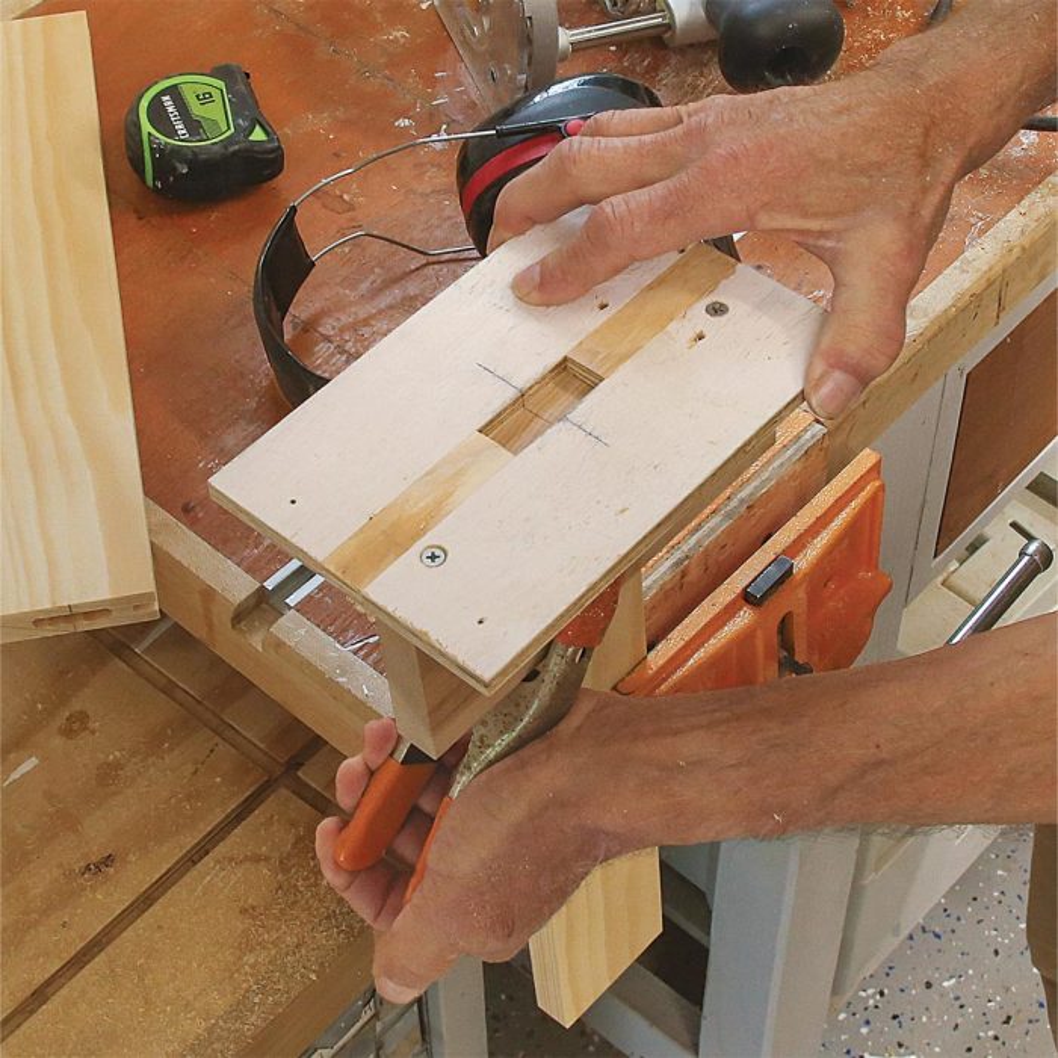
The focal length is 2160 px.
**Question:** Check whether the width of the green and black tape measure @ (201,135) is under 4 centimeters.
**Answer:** no

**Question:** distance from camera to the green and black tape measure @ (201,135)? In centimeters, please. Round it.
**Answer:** 96 centimeters

